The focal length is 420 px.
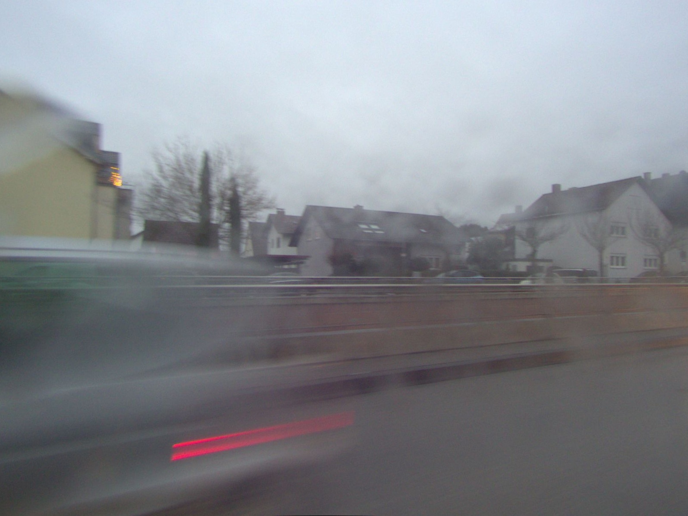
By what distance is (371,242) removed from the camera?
134ft

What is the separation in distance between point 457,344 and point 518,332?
5.03 ft

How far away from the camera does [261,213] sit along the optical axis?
28.1 meters

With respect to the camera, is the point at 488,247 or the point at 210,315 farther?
the point at 488,247

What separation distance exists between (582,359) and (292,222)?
51187 mm

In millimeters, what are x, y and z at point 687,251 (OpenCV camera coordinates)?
(36699, -650, 46836)

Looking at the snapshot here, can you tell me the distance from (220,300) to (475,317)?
6.02 meters

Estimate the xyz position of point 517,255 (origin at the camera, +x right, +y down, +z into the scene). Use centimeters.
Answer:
(1910, -23, 4751)

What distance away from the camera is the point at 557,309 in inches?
352

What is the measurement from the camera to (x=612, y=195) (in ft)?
131

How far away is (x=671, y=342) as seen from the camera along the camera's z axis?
9.11 m

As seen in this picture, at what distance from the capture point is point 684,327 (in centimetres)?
1042

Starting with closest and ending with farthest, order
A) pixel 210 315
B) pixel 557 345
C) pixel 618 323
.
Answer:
pixel 210 315 → pixel 557 345 → pixel 618 323

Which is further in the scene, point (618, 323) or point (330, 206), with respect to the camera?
point (330, 206)

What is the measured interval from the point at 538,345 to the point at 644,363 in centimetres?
156

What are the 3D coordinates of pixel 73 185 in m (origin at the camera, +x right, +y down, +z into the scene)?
(-12.92, -3.34, 19.72)

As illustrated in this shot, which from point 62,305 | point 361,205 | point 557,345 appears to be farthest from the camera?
point 361,205

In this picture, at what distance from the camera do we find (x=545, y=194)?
161 ft

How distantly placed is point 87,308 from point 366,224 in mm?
41555

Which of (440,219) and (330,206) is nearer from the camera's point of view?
(440,219)

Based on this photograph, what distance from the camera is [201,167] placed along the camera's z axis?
2495 cm

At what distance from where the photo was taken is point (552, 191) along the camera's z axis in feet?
153

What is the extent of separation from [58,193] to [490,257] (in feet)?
121
